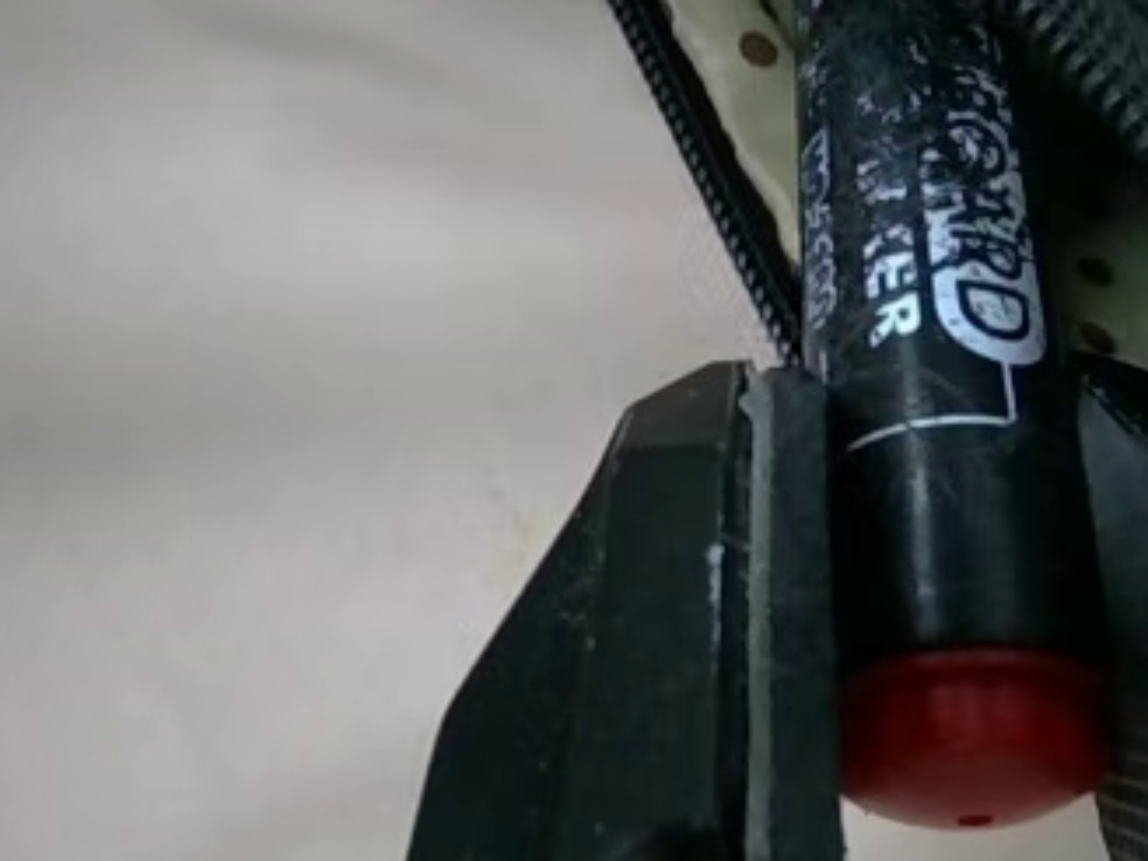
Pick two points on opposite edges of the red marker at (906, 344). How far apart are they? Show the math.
Real size: about 1.7 cm
Edges: (806, 353), (1051, 332)
Apparent size = sqrt((1051 - 806)^2 + (353 - 332)^2) = 246 px
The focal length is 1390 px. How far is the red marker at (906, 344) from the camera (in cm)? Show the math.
Depth = focal length * real size / apparent size = 1390 * 1.7 / 246 = 9.6 cm
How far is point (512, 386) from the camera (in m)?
0.193
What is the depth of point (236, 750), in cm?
17.3
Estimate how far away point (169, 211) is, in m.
0.211
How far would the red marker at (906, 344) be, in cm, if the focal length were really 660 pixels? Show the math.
Depth = focal length * real size / apparent size = 660 * 1.7 / 246 = 4.6 cm
